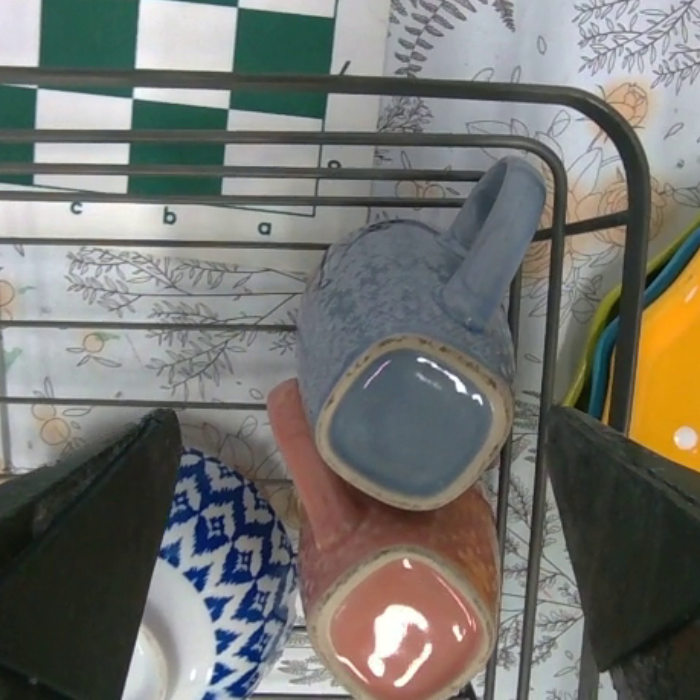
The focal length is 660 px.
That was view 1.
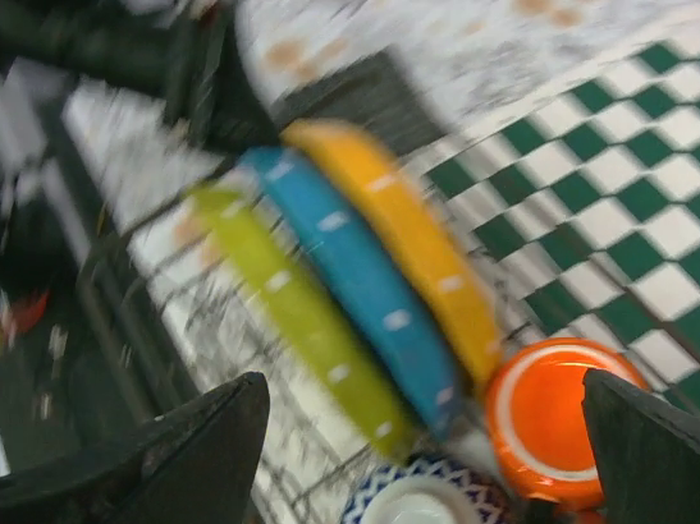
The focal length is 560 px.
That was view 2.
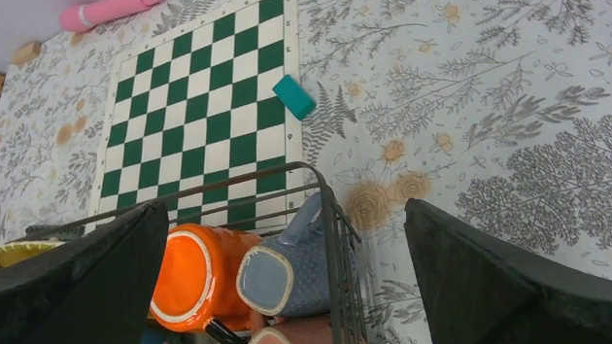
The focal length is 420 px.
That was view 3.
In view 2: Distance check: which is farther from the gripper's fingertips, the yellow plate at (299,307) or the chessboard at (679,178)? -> the chessboard
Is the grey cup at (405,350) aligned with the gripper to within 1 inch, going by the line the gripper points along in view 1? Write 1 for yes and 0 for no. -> 1
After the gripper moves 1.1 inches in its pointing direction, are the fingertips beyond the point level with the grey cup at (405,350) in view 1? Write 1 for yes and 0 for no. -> 1
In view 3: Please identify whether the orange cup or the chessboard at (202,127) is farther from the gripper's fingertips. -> the chessboard
